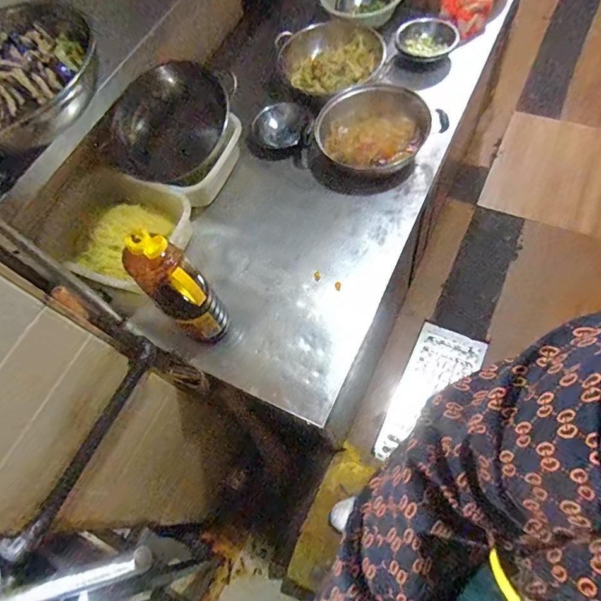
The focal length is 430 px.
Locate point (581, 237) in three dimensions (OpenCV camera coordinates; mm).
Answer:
(1260, -285, 1940)

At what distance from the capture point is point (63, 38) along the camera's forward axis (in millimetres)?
732

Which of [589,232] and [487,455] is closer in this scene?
[487,455]

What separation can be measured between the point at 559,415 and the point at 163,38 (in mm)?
1177

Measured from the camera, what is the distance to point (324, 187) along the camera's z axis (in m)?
1.095

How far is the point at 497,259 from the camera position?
6.254 feet

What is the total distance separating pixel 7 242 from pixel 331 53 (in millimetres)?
997

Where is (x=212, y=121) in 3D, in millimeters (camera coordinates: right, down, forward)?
(-229, -465, 1119)

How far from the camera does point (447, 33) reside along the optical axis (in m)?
1.275

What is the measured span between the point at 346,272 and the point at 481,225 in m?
1.262

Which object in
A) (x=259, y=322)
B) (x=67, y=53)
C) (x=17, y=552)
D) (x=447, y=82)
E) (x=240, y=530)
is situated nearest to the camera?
(x=17, y=552)

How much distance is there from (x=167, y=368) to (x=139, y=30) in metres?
0.796

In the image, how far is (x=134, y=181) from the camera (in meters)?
1.075

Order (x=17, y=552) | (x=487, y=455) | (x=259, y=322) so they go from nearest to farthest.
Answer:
1. (x=487, y=455)
2. (x=17, y=552)
3. (x=259, y=322)

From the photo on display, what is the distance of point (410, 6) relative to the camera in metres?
1.374

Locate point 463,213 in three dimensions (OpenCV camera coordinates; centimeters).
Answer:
(74.9, -39.8, 198.2)

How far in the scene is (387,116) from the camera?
43.56 inches

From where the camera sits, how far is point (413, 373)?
169.3cm

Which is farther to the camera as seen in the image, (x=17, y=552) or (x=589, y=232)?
(x=589, y=232)

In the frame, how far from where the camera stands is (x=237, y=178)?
1137mm

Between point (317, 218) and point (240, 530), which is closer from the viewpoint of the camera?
point (317, 218)

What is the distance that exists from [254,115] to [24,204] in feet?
1.954

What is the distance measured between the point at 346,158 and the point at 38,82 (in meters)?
0.657
